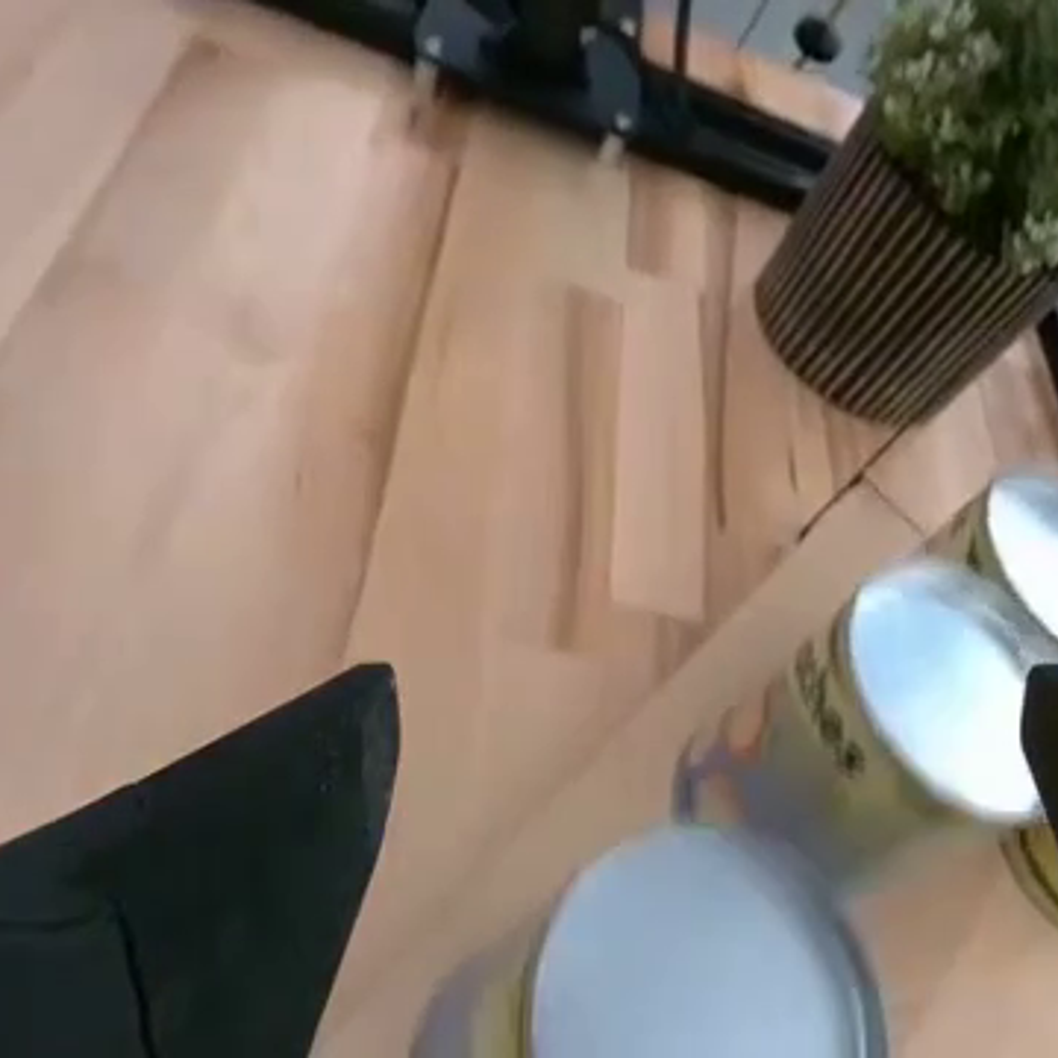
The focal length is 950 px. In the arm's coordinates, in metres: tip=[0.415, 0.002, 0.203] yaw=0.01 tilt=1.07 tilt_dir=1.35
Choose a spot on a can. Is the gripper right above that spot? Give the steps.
Can: pixel (868, 759)
Going straight down, the gripper lands at: (413, 995)
Gap right in the picture ≈ 0.078 m
Gap up in the picture ≈ 0.039 m
Picture right, in the arm's axes = (cos(yaw), sin(yaw)) = (cos(0.01), sin(0.01)) = (1.000, 0.010)
Picture up, in the arm's axes = (-sin(yaw), cos(yaw)) = (-0.010, 1.000)
Move = gap right × picture right + gap up × picture up = 0.078 × (1.000, 0.010) + 0.039 × (-0.010, 1.000) = (0.078, 0.040) m
Goal = tip + move = (0.415, 0.002) + (0.078, 0.040) = (0.493, 0.042) m
Length of the move = √(0.078² + 0.040²) = 0.088 m
Lined up (within 0.02 m)? 0.088 ≥ 0.02, so no
